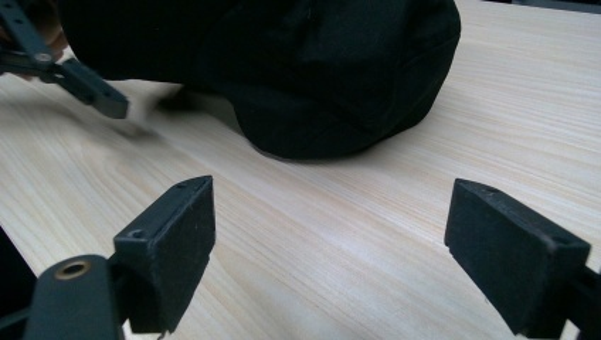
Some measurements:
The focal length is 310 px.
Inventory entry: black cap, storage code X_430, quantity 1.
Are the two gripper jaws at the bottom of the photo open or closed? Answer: Open
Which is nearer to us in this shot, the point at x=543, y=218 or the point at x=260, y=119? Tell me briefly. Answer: The point at x=543, y=218, it seems.
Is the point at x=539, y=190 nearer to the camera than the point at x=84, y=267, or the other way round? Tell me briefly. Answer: The closer one is the point at x=84, y=267.
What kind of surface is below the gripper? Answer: A pale wood-grain tabletop
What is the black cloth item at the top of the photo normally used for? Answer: It is a cap, worn on the head.
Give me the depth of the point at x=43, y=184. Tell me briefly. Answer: Depth: 20.9 cm.
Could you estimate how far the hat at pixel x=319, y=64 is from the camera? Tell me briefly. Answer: Its depth is about 16.3 cm.
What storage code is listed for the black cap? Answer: X_430
